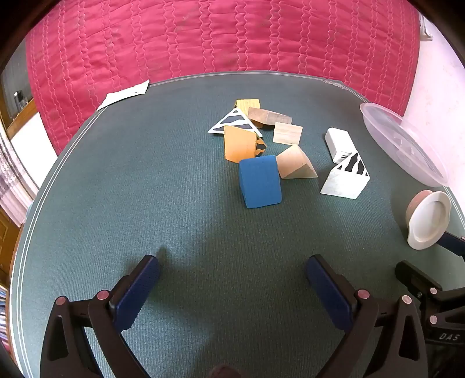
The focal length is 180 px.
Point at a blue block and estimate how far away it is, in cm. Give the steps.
Position in the image: (259, 175)
Endpoints: (255, 157), (263, 206)
Size in the image = sqrt((263 - 255)^2 + (206 - 157)^2) = 50 px
Real size: about 3.8 cm
Distance = focal length * real size / size in the image = 180 * 3.8 / 50 = 13.7 cm
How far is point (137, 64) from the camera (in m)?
0.36
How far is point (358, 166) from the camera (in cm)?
12.9
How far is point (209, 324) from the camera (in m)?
0.09
